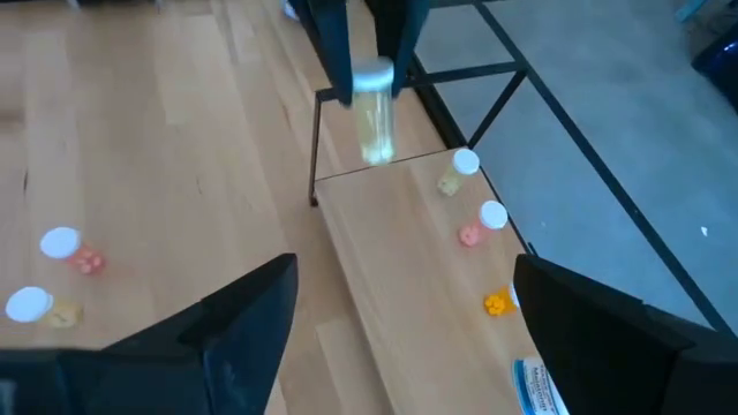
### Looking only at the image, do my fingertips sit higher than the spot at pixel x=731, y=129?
no

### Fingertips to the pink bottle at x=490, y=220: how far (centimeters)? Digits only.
25.7

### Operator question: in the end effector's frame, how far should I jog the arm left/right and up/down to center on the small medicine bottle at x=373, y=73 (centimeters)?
left 0.8; up 5.2

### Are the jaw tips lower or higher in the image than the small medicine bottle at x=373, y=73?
lower

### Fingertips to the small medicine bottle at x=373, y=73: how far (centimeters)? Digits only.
13.2

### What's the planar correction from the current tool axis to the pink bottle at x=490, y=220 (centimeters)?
right 10.2; down 7.8

